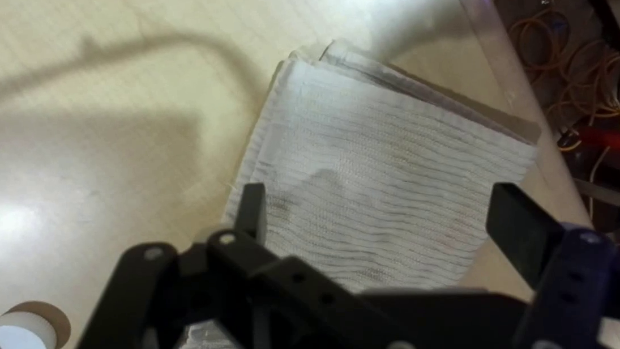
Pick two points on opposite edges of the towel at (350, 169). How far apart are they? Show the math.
Physical size ≈ 18.3 cm
Edges: (257, 122), (486, 237)
Size in the image = √((486 − 257)² + (237 − 122)²) = 256 px
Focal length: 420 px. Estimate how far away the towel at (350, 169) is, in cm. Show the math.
Depth = focal length × physical size ÷ size in the image = 420 × 18.3 ÷ 256 = 30.0 cm
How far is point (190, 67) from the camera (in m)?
0.257
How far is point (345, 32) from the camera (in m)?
0.264
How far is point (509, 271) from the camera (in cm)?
33.0
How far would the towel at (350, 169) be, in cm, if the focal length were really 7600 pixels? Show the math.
Depth = focal length × physical size ÷ size in the image = 7600 × 18.3 ÷ 256 = 543.3 cm
